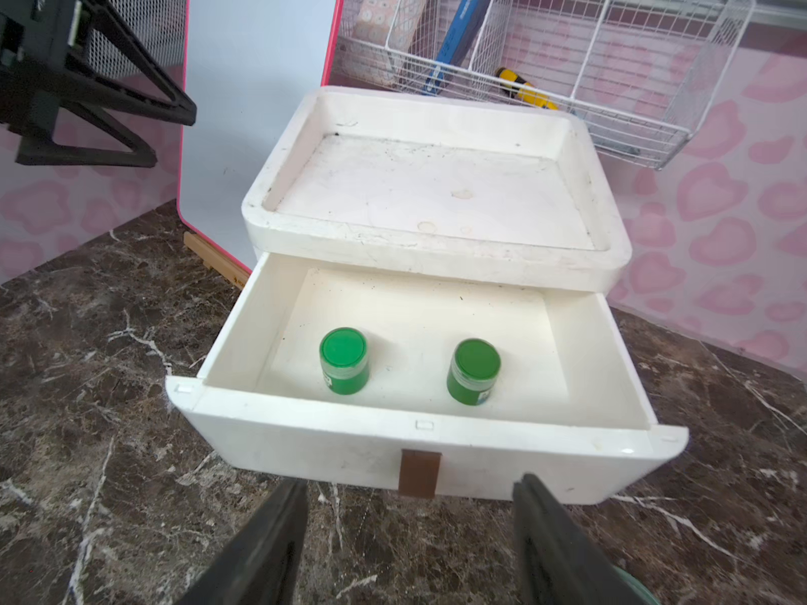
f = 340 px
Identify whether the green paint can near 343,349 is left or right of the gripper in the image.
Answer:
Left
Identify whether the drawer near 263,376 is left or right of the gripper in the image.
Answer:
Left
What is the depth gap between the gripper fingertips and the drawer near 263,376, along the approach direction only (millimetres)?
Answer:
Approx. 132mm
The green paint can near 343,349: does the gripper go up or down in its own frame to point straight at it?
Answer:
Down
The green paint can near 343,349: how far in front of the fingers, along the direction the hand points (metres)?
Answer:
Approx. 0.131m
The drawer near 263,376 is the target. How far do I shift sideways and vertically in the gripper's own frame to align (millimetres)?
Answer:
Left: 104mm / down: 64mm
